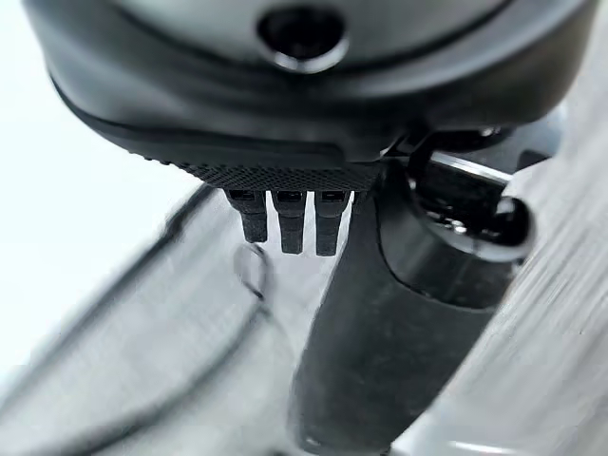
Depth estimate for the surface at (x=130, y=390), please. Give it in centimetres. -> Around 56 centimetres.
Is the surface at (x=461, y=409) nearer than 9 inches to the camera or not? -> Nope.
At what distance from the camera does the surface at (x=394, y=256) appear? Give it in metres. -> Around 0.08 metres.
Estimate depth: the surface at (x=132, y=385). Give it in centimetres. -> Around 57 centimetres.
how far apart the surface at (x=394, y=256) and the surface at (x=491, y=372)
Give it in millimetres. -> Around 607 millimetres.
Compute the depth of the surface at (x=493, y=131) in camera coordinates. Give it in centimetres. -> Around 7 centimetres.
